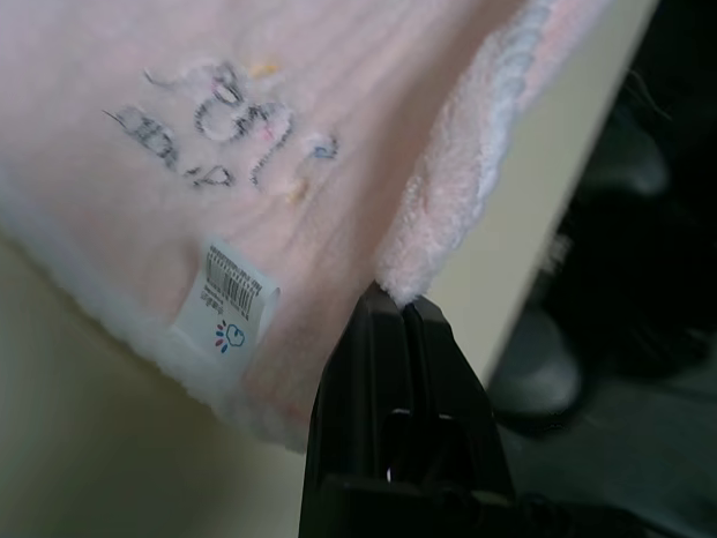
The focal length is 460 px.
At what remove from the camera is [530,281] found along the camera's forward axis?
7.92 inches

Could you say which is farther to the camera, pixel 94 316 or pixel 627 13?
pixel 627 13

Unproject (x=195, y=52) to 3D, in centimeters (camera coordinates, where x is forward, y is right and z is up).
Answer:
(18.0, -6.4, 8.6)

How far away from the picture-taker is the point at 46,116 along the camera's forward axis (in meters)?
0.162

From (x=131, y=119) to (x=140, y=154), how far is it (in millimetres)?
14

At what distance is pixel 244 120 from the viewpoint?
178 millimetres

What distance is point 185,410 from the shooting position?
15.6 cm

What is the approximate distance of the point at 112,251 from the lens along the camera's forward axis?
0.523ft

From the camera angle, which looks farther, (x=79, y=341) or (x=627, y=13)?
(x=627, y=13)

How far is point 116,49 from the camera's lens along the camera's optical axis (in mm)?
171

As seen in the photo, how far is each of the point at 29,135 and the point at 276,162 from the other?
0.282ft

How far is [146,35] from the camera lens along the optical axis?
17.5 centimetres

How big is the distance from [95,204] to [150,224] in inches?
0.79

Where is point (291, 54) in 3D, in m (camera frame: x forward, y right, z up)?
(0.190, -0.028, 0.090)

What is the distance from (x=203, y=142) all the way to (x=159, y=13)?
56mm

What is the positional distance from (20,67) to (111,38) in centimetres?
3.2

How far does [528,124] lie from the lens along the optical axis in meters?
0.221

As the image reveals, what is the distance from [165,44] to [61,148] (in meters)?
0.056

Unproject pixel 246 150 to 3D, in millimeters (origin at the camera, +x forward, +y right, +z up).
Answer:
(176, -43, 46)

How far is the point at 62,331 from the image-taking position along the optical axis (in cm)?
15.2
